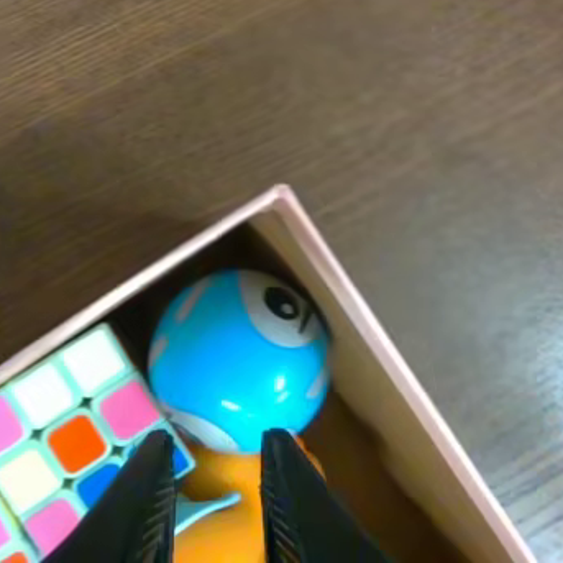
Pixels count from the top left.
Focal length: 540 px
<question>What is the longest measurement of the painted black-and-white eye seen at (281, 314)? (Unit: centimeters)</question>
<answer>2.8 cm</answer>
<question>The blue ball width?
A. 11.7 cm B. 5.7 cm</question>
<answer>B</answer>
